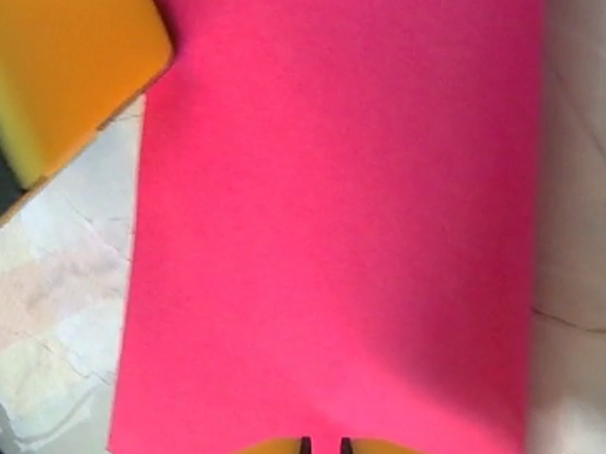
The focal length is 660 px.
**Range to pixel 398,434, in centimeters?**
That's 12.4 cm.

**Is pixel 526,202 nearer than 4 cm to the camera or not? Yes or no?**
No

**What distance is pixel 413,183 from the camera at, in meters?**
The camera is 0.098 m from pixel 413,183.

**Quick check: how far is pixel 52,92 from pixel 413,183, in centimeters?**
About 5.9 cm apart.

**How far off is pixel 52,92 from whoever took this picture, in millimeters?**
104 mm, roughly.

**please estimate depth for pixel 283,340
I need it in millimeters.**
Approximately 140 mm.

